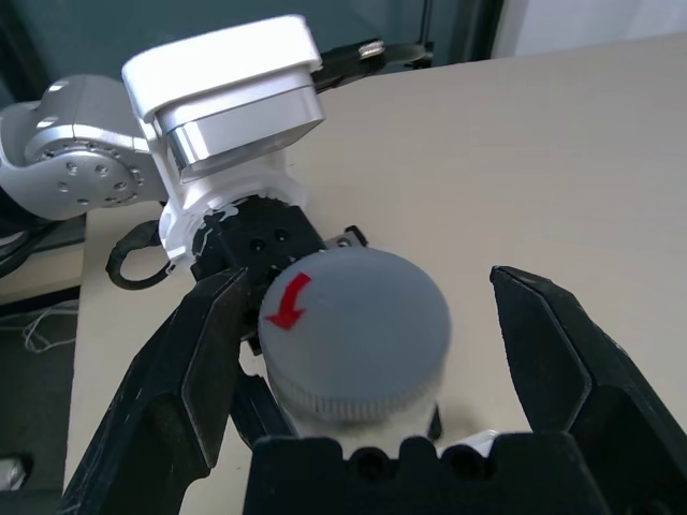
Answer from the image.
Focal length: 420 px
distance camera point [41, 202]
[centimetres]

Somewhere near 23.4 centimetres.

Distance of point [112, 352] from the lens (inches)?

Close to 13.1 inches.

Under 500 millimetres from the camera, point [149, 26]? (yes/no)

No.

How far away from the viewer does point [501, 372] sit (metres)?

The depth is 0.321 metres.

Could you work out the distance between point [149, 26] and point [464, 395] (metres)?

About 1.178 metres.

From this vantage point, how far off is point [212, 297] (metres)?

The depth is 0.102 metres.

